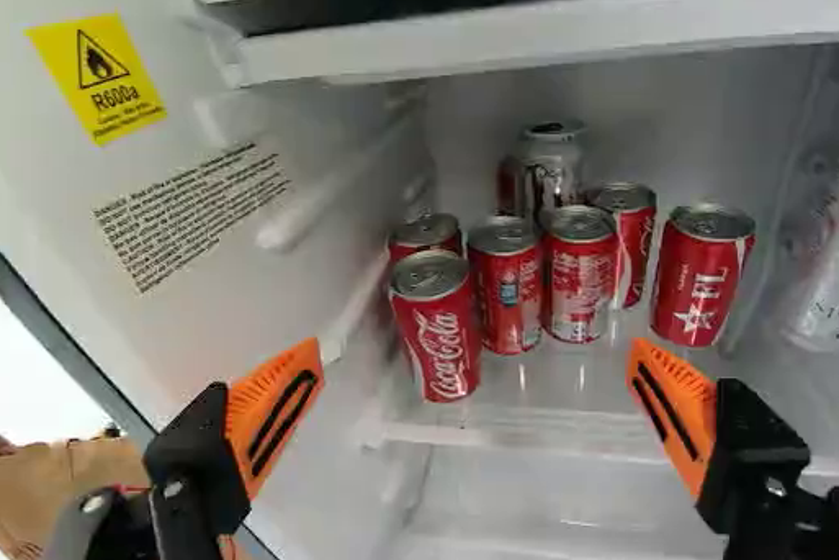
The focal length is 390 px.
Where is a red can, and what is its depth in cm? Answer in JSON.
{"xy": [707, 238], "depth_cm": 26.5}
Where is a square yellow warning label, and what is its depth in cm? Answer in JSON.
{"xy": [89, 56], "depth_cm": 11.4}
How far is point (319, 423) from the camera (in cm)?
23.4
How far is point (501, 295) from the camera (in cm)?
28.6
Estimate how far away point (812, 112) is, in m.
0.362
